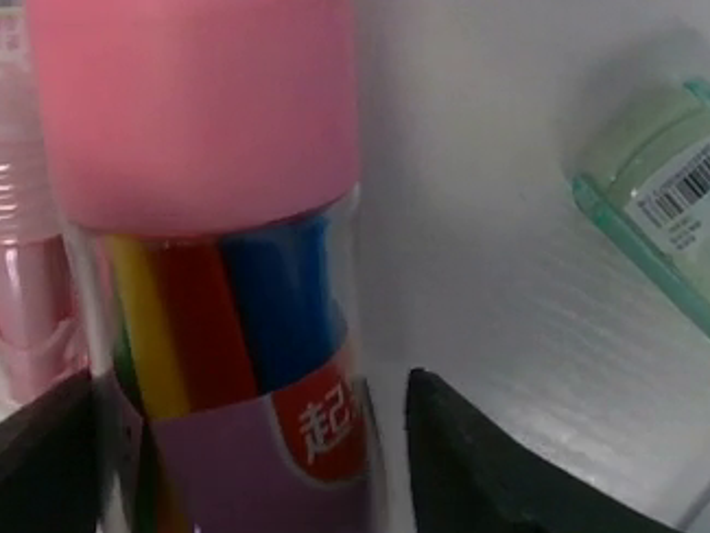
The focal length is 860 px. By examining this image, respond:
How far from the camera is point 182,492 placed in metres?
0.11

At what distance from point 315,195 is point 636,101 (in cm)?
6.0

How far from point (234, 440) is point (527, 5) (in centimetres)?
7.8

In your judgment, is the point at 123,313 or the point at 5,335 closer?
the point at 123,313

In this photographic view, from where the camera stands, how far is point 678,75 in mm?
138

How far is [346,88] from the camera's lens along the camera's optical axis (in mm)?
112

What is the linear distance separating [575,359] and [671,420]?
0.93 inches

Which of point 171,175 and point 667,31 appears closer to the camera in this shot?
point 171,175

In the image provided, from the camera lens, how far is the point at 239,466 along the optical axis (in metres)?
0.11

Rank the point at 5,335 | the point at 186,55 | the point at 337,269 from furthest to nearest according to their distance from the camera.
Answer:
the point at 5,335
the point at 337,269
the point at 186,55

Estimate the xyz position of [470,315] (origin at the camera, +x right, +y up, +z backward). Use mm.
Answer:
(20, -9, -154)

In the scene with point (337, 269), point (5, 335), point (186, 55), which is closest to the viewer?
point (186, 55)

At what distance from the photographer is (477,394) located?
16.1 cm

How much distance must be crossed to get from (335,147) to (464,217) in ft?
0.14

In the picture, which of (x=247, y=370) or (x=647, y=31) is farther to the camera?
(x=647, y=31)

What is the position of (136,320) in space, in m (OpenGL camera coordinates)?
(-0.028, -0.007, -0.109)

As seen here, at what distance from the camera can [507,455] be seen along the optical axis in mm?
104

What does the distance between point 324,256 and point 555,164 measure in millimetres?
50

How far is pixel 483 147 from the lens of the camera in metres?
0.14

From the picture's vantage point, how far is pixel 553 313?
0.506 ft

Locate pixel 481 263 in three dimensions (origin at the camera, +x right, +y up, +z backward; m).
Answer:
(0.021, 0.001, -0.150)

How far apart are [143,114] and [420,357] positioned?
0.08 m

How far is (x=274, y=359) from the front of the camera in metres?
0.11
